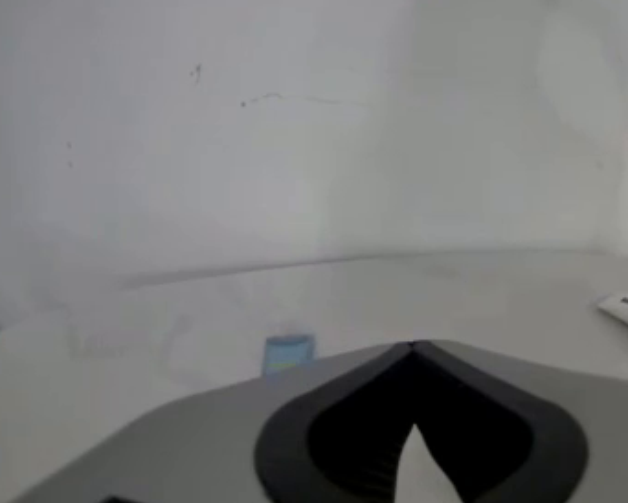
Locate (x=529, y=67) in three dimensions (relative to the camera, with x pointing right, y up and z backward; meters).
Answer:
(0.220, 0.197, -0.192)

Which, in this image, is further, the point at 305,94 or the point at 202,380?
the point at 305,94

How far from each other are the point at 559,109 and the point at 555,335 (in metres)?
0.25

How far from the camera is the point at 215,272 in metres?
0.36

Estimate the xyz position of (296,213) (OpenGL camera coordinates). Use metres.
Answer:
(-0.020, 0.041, -0.312)

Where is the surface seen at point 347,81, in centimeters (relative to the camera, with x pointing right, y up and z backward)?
(2.6, 16.6, -24.1)

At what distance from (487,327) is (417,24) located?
0.30 metres

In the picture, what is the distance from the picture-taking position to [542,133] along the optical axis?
0.729 feet

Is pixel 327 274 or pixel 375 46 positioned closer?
pixel 375 46

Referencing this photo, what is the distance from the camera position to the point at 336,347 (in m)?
0.22

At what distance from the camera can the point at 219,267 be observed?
0.35 meters

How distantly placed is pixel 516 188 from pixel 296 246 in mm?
273

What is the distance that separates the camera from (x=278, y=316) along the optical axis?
0.841 feet

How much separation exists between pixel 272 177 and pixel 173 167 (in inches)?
4.60

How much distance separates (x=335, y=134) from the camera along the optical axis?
0.27m

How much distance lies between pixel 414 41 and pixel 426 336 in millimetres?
279

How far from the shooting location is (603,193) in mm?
234

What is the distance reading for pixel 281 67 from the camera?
243 millimetres

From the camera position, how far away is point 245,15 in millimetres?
222

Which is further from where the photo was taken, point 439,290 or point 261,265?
point 261,265

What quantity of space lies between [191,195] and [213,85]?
0.12 meters
